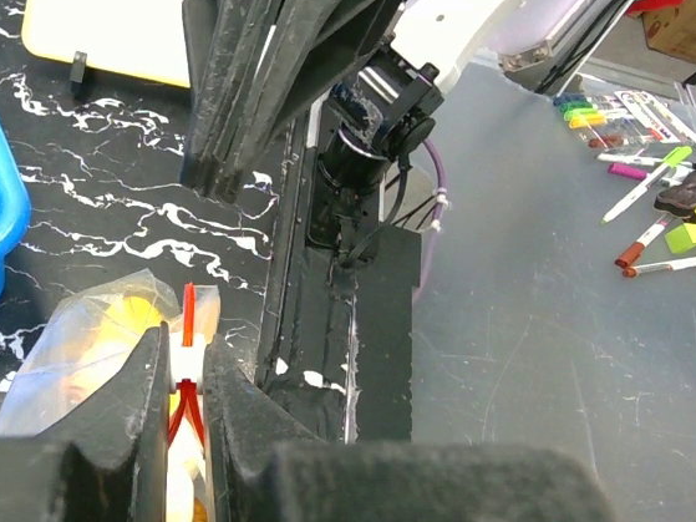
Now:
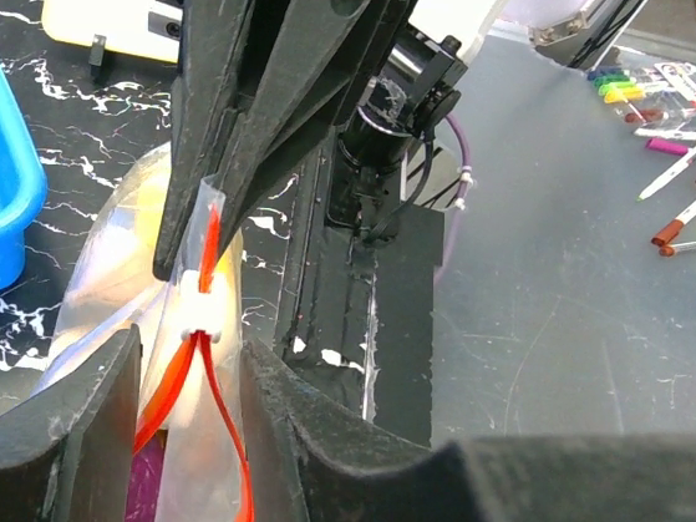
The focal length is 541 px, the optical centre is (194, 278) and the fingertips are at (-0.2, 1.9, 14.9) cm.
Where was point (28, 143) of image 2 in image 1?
[9, 161]
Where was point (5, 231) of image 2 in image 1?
out of view
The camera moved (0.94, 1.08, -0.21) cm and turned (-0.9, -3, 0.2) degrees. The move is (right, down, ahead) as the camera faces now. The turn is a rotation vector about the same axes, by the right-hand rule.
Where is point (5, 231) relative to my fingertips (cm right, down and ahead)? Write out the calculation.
In image 1: out of view, so can't triangulate
Depth ≈ 33.3 cm
Right of the camera = (x − centre x) × depth ÷ focal length = (5 − 194) × 33.3 ÷ 541 = -11.6 cm
Down from the camera = (y − centre y) × depth ÷ focal length = (231 − 278) × 33.3 ÷ 541 = -2.9 cm
From the fingertips = (right, down, depth) − fingertips = (-11.6, -2.9, 33.3) − (-0.2, 1.9, 14.9) = (-11.4, -4.8, 18.4) cm
Between the fingers? no
